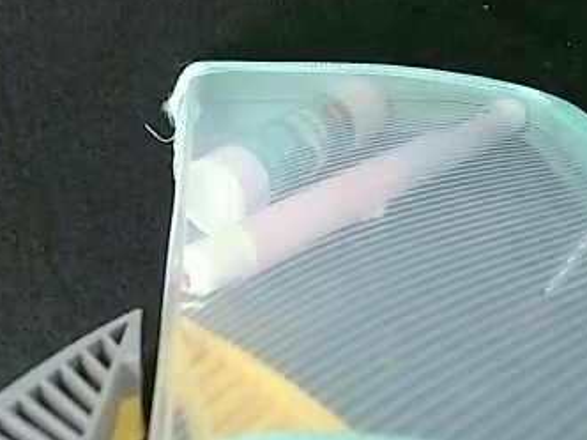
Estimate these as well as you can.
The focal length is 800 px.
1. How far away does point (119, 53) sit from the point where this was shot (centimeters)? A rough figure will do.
24 cm
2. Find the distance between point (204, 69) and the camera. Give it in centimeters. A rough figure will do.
24 cm
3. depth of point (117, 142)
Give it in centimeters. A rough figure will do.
24 cm
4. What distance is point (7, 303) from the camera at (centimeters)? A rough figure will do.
25 cm
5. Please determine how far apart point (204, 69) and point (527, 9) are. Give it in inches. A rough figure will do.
4 in
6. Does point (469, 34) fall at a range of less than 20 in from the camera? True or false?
true
